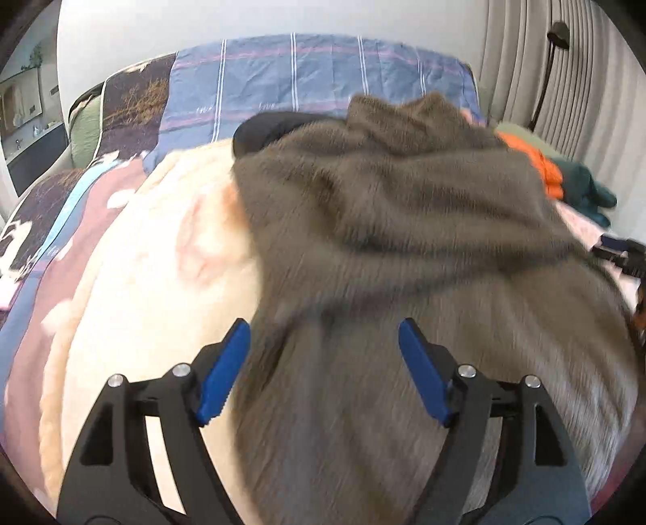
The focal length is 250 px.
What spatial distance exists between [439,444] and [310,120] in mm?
381

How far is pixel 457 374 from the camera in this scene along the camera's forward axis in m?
0.07

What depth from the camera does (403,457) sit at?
8.8cm

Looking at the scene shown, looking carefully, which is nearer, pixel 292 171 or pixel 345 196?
pixel 345 196

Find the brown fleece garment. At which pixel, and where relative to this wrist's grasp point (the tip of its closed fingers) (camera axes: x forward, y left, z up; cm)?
(404, 263), offset (5.8, -6.4, 3.0)

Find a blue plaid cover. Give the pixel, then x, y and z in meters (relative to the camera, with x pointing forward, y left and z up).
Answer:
(303, 81), at (0.850, 0.079, 0.735)

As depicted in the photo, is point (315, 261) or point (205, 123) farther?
point (205, 123)

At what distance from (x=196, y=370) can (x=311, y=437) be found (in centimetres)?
6.8

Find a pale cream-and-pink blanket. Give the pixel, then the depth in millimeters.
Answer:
[154,283], 221 millimeters

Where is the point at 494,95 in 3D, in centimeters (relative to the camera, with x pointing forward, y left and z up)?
(107.4, -113.3, 106.1)

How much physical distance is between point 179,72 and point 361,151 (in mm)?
1041

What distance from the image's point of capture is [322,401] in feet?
0.37

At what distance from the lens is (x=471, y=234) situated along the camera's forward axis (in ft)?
0.69

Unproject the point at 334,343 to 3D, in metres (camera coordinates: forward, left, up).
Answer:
(0.139, -0.007, -0.050)

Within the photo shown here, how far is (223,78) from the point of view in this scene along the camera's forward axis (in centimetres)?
77.8

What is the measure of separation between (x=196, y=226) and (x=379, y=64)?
1.12m

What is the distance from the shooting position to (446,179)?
24.6 centimetres

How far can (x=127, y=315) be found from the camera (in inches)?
7.67

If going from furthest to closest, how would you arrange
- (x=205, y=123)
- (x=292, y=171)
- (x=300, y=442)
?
(x=205, y=123) > (x=292, y=171) > (x=300, y=442)

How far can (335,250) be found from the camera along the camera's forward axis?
0.631 feet
